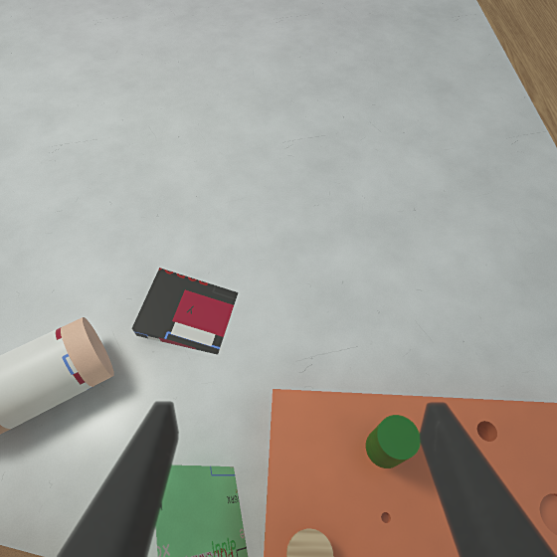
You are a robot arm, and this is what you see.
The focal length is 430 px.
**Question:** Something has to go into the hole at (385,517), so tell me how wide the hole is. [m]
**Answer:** 0.006 meters

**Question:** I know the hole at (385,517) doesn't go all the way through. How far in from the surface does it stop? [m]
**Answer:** 0.004 meters

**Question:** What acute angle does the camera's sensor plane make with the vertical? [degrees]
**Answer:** 59 degrees

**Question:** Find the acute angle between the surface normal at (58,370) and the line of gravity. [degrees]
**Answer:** 36 degrees

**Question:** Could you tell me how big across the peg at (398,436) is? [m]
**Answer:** 0.024 meters

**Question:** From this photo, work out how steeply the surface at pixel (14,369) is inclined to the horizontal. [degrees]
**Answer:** 3 degrees

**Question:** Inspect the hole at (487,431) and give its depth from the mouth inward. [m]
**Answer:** 0.012 meters

